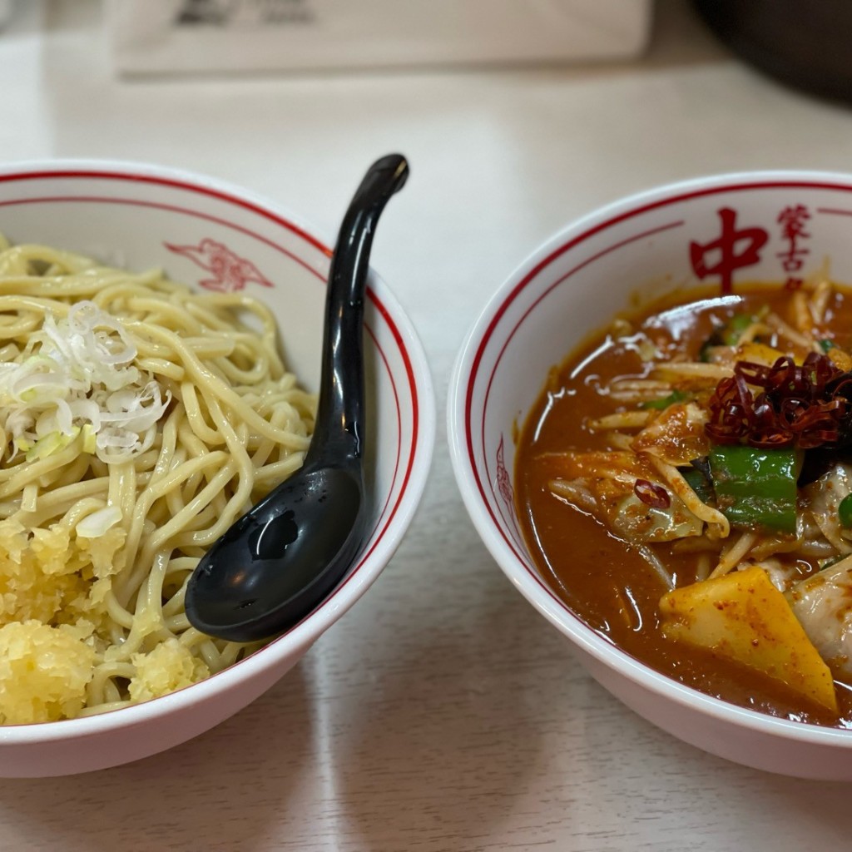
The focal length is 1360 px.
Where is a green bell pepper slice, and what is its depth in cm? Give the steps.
Position in the image: (756, 486)
Edge pixels: (710, 450), (795, 516)
Size in pixels = sqrt((795 - 710)^2 + (516 - 450)^2) = 108 px
True size: about 3.3 cm
Distance = focal length * true size / size in pixels = 1360 * 3.3 / 108 = 41.6 cm
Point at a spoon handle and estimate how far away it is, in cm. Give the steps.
Position in the image: (351, 315)
Edge pixels: (325, 456), (379, 160)
Size in pixels = sqrt((379 - 325)^2 + (456 - 160)^2) = 301 px
True size: about 9.7 cm
Distance = focal length * true size / size in pixels = 1360 * 9.7 / 301 = 43.8 cm
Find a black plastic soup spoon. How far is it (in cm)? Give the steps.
Position in the image: (329, 471)
Edge pixels: (254, 638), (403, 157)
Size in pixels = sqrt((403 - 254)^2 + (638 - 157)^2) = 504 px
True size: about 14.9 cm
Distance = focal length * true size / size in pixels = 1360 * 14.9 / 504 = 40.2 cm
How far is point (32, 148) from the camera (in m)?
0.644
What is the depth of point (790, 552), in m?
0.424
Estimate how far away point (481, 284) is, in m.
0.577
